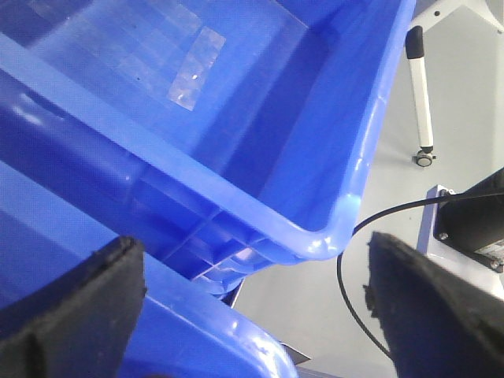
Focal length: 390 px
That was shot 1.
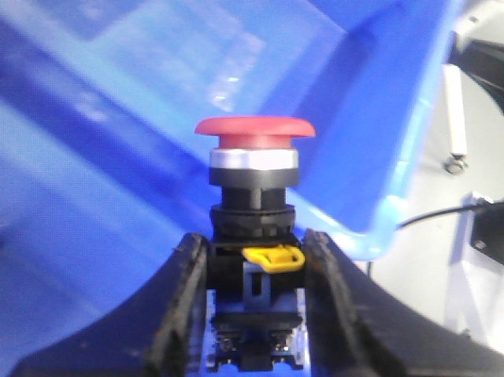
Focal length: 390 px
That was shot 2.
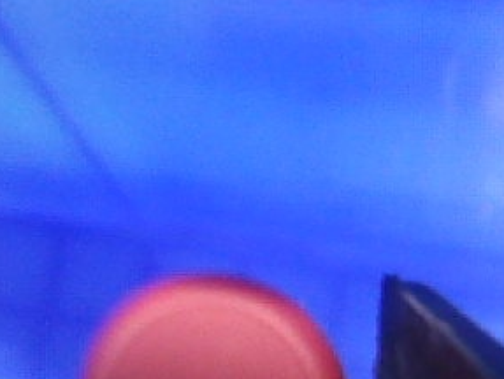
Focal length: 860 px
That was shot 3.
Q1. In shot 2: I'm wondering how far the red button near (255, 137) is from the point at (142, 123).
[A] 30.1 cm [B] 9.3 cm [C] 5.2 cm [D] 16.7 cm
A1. [B] 9.3 cm

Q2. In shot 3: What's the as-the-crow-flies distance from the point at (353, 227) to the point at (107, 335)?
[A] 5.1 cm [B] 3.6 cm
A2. [A] 5.1 cm

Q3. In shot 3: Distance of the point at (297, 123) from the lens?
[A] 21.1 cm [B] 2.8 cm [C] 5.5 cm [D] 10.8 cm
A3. [D] 10.8 cm

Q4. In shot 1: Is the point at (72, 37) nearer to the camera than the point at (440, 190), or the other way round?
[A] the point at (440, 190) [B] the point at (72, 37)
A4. [B] the point at (72, 37)

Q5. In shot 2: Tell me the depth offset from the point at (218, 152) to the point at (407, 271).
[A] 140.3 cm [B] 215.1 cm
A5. [A] 140.3 cm

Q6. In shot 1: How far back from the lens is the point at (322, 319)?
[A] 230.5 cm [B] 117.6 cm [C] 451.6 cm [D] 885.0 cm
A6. [B] 117.6 cm

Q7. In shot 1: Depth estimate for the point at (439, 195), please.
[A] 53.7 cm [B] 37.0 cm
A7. [A] 53.7 cm

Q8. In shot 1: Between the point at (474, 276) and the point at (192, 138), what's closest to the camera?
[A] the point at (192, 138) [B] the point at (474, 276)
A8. [A] the point at (192, 138)

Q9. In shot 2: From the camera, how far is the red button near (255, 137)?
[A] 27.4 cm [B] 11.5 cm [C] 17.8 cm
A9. [B] 11.5 cm

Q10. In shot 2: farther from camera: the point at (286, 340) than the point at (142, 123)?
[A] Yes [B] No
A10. [B] No

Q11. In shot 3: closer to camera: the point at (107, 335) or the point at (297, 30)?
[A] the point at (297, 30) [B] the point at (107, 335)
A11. [A] the point at (297, 30)

